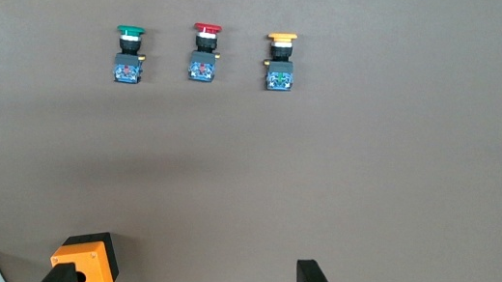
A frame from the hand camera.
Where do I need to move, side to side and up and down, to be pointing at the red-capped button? Move 1 millimeter to the right and 161 millimeters up to align with the red-capped button.
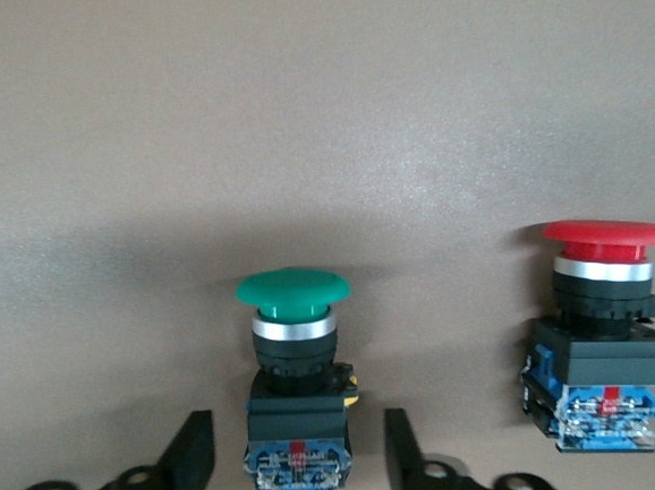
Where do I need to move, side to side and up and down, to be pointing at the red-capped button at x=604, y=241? Move 96 millimeters to the right and 71 millimeters up to align with the red-capped button at x=604, y=241.
